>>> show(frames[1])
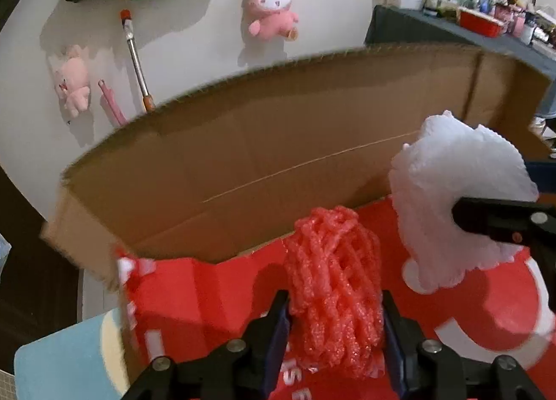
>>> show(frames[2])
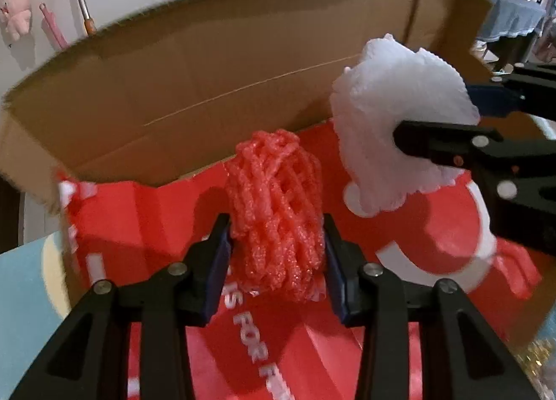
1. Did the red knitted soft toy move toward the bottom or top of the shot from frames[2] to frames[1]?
Bottom.
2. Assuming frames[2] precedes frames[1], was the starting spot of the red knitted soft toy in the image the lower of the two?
No.
